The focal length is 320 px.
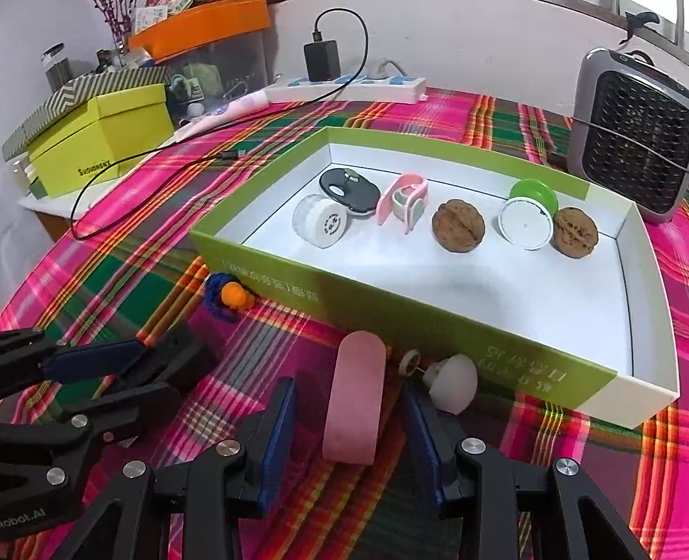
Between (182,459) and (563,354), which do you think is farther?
(182,459)

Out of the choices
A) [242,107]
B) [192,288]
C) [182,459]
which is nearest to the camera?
[182,459]

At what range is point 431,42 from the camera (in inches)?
17.32

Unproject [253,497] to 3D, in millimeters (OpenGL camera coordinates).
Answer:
(-22, -52, -62)

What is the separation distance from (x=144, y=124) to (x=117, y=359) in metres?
0.419

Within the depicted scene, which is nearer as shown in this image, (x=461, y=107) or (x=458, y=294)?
(x=458, y=294)

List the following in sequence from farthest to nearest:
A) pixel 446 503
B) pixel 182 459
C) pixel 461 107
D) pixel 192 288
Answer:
pixel 461 107
pixel 192 288
pixel 182 459
pixel 446 503

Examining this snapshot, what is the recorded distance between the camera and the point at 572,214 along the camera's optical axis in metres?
0.152

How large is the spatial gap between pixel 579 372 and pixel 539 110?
46.9cm

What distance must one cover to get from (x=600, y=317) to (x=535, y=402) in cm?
6.9

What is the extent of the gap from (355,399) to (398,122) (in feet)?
1.004

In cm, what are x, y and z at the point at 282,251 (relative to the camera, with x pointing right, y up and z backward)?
(-3.7, 1.7, -18.8)

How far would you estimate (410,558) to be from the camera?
0.078 meters

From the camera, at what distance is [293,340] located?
14.7cm

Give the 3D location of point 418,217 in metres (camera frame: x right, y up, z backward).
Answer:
(0.045, 0.039, -0.192)

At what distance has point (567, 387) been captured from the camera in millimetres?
96

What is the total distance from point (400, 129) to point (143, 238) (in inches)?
10.39

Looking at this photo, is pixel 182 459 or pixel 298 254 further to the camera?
pixel 298 254

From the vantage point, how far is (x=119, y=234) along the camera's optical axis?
245mm

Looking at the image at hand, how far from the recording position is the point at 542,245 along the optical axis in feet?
0.524

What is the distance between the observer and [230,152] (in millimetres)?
297

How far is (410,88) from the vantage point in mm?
365

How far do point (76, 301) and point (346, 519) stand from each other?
248mm
